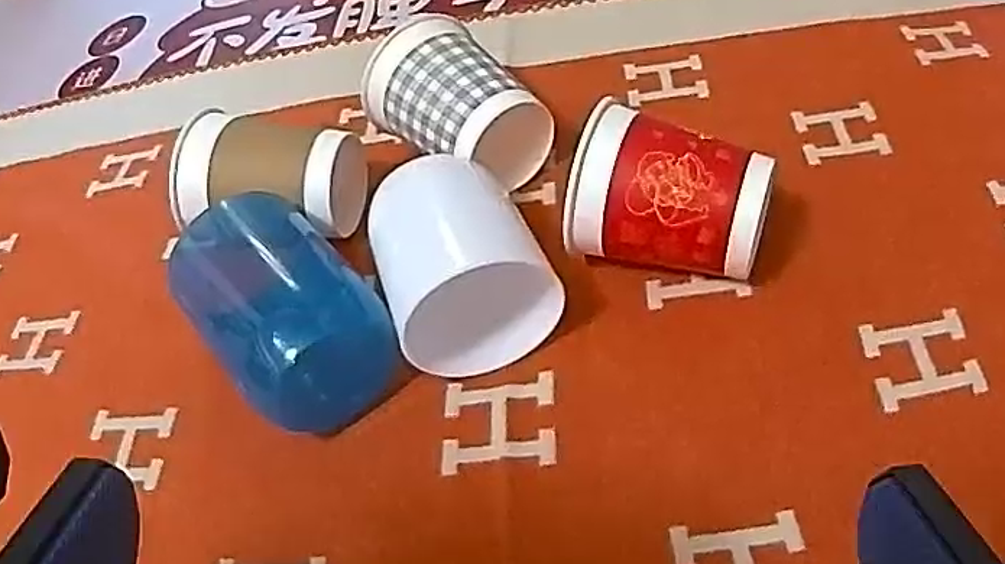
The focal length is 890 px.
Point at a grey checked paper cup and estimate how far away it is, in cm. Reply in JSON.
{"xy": [453, 100], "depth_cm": 42.7}
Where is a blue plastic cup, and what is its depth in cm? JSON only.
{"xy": [284, 317], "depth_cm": 34.7}
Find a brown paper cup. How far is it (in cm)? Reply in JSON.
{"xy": [265, 172], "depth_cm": 41.7}
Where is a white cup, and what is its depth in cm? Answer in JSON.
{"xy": [467, 281], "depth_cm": 33.8}
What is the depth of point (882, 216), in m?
0.389
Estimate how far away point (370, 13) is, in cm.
63.9
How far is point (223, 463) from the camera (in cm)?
36.0
